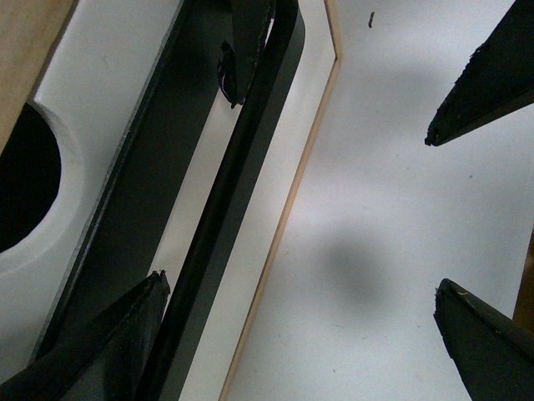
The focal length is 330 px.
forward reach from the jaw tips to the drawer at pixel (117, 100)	1.3 cm
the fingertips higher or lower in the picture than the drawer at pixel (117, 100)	Lower
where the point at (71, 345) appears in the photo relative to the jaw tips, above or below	Below
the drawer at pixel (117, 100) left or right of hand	Left
